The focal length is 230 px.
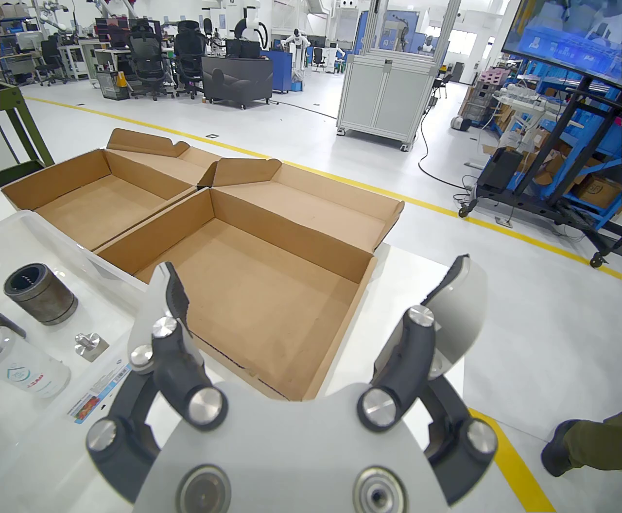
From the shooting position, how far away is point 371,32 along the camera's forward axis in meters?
2.016

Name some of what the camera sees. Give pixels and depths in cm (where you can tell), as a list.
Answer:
- room stand black office chairs [146, 53]: 319.6 cm
- aluminium-framed cabinet [384, 93]: 222.4 cm
- big screen [568, 34]

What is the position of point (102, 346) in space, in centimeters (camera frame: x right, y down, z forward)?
(-22.6, 11.3, 25.0)

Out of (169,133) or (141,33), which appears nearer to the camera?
(169,133)

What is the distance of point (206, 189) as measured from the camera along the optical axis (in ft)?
1.385

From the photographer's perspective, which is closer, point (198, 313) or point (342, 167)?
point (198, 313)

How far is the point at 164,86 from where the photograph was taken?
3668 mm

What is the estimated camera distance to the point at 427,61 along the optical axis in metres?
1.971

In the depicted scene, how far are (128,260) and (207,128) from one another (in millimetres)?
2746

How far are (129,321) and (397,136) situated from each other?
2.792 meters

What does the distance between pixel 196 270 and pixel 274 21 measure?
491.6cm

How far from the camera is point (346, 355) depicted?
0.295 metres

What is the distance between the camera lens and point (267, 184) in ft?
1.797

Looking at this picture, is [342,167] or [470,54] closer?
[342,167]

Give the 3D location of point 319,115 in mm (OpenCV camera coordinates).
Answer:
(249, -1932, 3361)

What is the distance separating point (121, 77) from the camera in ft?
10.629

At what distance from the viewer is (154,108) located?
304.4cm

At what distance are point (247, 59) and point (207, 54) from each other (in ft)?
3.387
